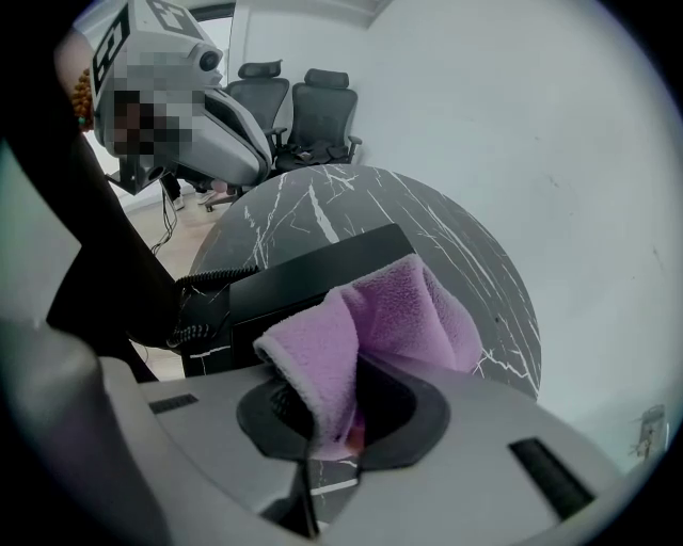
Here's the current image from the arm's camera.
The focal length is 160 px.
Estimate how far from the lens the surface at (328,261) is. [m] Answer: The surface at (328,261) lies at roughly 0.145 metres from the camera.
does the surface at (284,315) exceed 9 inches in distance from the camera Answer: nope
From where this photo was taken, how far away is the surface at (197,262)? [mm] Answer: The surface at (197,262) appears at a camera distance of 183 millimetres.
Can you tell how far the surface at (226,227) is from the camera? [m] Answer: Seen from the camera, the surface at (226,227) lies at a depth of 0.226 metres.
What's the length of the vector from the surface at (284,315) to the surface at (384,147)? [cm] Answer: The surface at (284,315) and the surface at (384,147) sit about 114.7 centimetres from each other.
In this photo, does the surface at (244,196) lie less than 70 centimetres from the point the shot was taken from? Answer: yep
